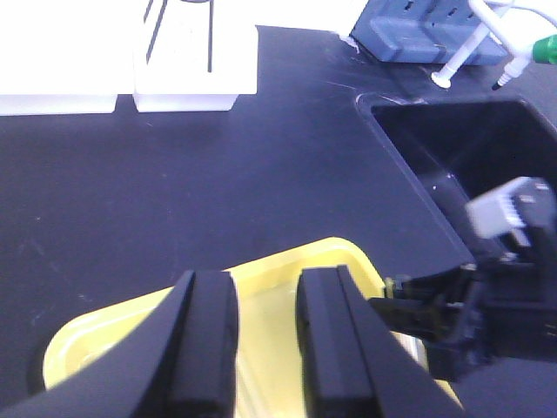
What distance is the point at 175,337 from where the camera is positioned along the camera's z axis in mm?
85

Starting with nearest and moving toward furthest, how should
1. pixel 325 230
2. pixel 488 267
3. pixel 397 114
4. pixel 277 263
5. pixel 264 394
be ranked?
pixel 488 267 < pixel 264 394 < pixel 277 263 < pixel 325 230 < pixel 397 114

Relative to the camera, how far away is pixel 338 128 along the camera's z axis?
66.9cm

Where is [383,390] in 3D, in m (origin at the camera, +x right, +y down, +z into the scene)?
(0.019, 0.033, 0.071)

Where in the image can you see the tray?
[335,258]

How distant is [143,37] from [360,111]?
379 millimetres

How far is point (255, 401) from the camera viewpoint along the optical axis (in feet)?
1.242

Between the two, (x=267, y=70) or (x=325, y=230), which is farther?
(x=267, y=70)

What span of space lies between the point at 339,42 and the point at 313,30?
0.056 meters

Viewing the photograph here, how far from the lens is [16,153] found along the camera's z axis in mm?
441

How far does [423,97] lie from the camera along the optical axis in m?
0.826

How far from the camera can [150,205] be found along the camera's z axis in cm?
46.1

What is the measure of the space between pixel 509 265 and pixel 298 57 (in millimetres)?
545

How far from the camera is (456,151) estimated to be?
3.482ft

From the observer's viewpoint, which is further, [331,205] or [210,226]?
[331,205]

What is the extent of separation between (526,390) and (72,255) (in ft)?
1.702

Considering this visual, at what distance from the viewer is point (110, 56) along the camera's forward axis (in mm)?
481

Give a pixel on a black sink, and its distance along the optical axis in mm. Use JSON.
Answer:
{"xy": [470, 148], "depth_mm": 1061}

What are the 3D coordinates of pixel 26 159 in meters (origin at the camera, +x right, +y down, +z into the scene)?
(-0.248, -0.033, 0.441)
